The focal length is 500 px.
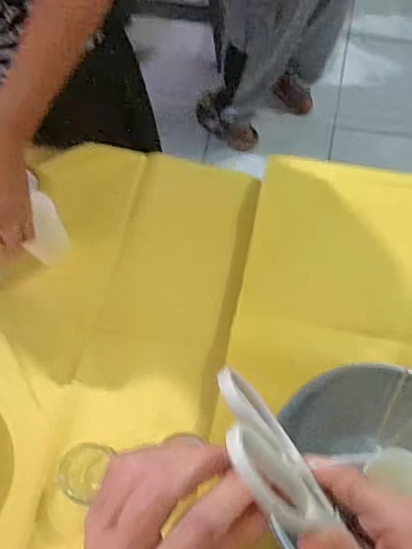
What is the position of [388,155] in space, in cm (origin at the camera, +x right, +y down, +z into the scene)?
(57.7, -34.8, 154.8)

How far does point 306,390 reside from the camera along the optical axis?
1.679ft

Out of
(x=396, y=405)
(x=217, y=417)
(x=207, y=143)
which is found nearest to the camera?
(x=396, y=405)

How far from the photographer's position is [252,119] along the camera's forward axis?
158.2cm

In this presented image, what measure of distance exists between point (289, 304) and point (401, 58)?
1.389 metres

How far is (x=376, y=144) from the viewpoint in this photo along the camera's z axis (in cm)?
156.2

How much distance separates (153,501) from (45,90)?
1.714 ft

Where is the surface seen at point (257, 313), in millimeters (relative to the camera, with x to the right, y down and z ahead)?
(73, 57, 639)

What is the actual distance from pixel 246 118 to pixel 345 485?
1457 mm

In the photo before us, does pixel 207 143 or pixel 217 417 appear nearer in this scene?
pixel 217 417

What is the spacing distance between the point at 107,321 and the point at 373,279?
37.4cm

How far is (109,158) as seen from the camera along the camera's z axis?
2.757 ft

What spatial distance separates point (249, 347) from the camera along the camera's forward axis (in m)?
0.631

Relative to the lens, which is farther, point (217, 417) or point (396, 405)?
point (217, 417)

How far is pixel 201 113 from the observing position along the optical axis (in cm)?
168.6

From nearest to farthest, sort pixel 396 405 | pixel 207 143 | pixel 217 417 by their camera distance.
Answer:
pixel 396 405 → pixel 217 417 → pixel 207 143

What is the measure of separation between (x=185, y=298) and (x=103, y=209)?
19.4cm

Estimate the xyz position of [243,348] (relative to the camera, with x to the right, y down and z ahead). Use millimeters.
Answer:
(53, 102, 630)

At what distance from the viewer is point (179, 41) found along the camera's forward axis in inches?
74.83

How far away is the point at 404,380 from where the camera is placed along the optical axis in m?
0.516

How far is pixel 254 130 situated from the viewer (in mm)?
1603

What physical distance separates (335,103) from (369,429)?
53.51 inches
